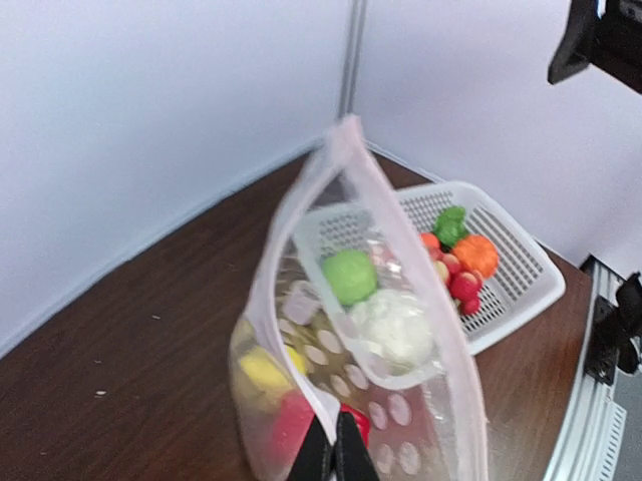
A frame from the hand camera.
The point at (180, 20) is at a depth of 15 inches.
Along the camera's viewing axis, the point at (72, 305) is 17 inches out.
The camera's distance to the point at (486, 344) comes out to 13 inches.
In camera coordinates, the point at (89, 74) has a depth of 13 inches.
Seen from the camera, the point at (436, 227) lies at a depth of 22 inches.
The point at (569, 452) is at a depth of 13 inches.
